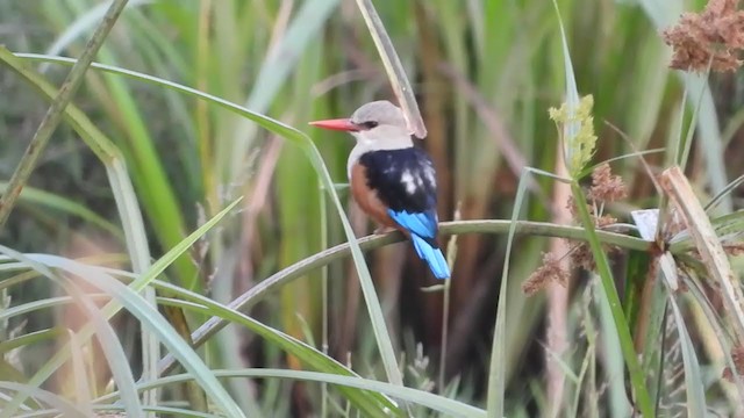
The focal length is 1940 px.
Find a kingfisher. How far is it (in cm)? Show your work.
Position in the image: (392, 177)
Edge pixels: (357, 109), (443, 276)
Size in pixels = sqrt((443 - 357)^2 + (276 - 109)^2) = 188 px
Real size: about 15.5 cm
Distance = focal length * real size / size in pixels = 1940 * 15.5 / 188 = 159.9 cm
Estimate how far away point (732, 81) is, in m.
1.87
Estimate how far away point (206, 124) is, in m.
1.73
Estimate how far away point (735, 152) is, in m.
1.85
